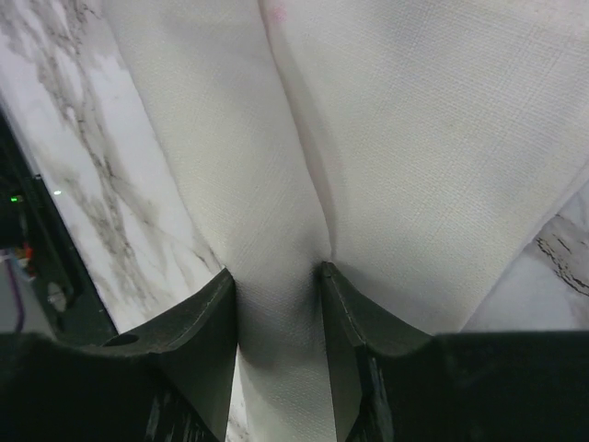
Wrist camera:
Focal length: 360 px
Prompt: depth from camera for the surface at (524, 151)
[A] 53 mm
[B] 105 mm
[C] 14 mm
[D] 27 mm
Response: B

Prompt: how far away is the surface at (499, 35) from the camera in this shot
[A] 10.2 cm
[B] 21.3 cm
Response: A

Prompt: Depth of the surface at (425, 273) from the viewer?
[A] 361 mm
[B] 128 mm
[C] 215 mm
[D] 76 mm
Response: B

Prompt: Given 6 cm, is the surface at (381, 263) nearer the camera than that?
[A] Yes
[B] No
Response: B

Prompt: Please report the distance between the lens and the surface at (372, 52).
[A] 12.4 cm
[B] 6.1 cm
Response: A

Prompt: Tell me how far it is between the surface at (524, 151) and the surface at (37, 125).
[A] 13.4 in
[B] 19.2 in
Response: A

